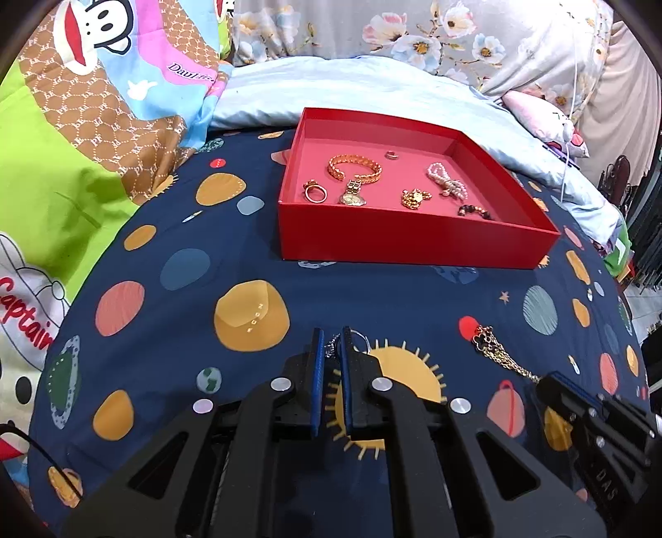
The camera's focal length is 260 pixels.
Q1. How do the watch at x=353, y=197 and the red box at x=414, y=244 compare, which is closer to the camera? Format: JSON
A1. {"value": "red box"}

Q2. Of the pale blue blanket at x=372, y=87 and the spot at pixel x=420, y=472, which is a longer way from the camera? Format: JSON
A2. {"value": "pale blue blanket at x=372, y=87"}

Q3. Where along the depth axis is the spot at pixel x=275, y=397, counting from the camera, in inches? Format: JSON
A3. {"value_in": 2.8}

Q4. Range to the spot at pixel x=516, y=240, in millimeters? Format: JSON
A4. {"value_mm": 162}

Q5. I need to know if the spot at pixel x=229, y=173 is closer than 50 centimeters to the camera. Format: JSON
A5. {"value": true}

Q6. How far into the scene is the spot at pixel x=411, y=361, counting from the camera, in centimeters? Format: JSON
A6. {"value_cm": 13.8}

